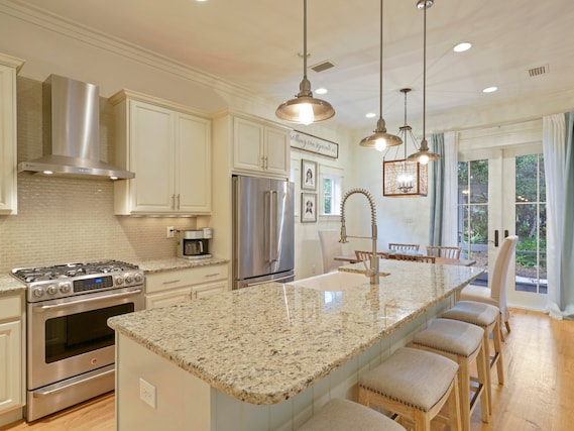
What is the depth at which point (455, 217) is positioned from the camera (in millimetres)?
5040

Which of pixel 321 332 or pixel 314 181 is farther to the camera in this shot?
pixel 314 181

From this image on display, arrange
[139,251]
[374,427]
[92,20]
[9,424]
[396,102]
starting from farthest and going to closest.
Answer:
[396,102] → [139,251] → [92,20] → [9,424] → [374,427]

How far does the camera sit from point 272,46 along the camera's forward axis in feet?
10.3

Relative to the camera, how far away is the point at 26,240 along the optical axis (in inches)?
100

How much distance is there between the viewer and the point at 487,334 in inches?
89.0

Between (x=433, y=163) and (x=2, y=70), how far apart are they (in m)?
5.14

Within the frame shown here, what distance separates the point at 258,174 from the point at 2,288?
2.39 meters

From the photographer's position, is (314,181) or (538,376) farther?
(314,181)

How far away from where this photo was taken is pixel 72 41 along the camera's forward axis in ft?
8.98

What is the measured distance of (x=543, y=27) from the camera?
2.82m

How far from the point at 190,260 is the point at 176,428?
7.34 feet

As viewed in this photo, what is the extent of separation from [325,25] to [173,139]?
67.4 inches

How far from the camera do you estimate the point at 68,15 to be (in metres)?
2.59

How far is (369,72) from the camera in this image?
367cm

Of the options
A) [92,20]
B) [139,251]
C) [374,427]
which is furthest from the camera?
[139,251]

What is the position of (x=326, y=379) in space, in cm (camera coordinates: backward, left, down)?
(-139, -16, 69)

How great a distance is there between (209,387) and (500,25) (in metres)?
3.43

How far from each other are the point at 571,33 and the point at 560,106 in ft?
5.79

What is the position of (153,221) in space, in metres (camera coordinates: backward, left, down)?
(-3.35, 1.36, 0.06)

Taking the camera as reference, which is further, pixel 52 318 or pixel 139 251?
pixel 139 251

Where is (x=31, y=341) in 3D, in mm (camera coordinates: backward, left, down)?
(-2116, 1657, 819)

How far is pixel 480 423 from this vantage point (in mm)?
2151
